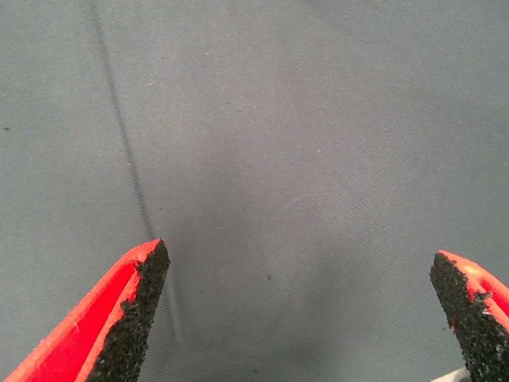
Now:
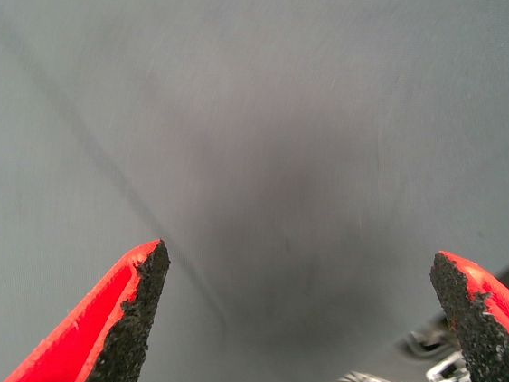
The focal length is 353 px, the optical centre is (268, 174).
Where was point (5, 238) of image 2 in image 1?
out of view
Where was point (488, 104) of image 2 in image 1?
[477, 207]
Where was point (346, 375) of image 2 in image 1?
out of view
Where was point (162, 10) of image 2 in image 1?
[244, 7]
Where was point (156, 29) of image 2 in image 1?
[232, 20]
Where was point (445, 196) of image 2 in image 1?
[420, 275]
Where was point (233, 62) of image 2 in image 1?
[287, 79]
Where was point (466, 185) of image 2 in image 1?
hidden
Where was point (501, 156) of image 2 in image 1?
[474, 256]
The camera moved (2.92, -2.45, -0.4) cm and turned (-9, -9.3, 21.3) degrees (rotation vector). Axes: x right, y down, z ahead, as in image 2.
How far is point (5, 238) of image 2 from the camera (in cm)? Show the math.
Same point in image 1: out of view, so can't triangulate
Depth by eye ≈ 16.2 cm
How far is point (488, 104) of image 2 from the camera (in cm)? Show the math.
Same point in image 1: (477, 207)
Lens distortion: small
Without the rotation = (477, 207) rotated by (9, 9.3, -21.3) degrees = (553, 52)
Disparity in x = 553 - 488 = 65 px
Pixels from centre = 553 - 268 = 285 px
Depth = (focal length × move right - pixels from centre × move ahead) / disparity = (353 × 2.92 - 285 × (-0.4)) / 65 = (1030.76 - (-114)) / 65 = 1144.76 / 65 = 17.6 cm
